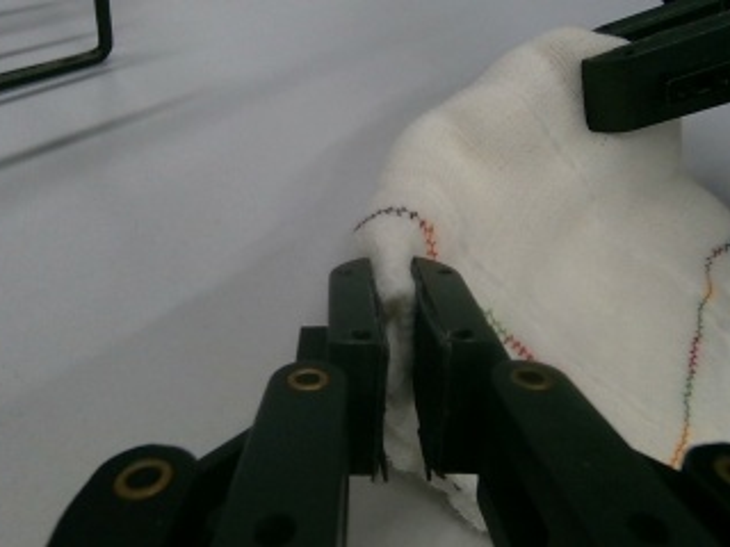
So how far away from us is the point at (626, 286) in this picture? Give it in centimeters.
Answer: approximately 14.8 cm
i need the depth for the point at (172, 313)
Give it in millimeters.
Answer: approximately 120 mm
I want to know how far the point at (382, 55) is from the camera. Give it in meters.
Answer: approximately 0.203 m
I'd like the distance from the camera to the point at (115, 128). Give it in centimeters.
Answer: approximately 14.4 cm
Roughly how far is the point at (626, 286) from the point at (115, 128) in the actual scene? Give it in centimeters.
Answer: approximately 15.8 cm
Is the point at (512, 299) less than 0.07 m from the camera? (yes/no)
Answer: no
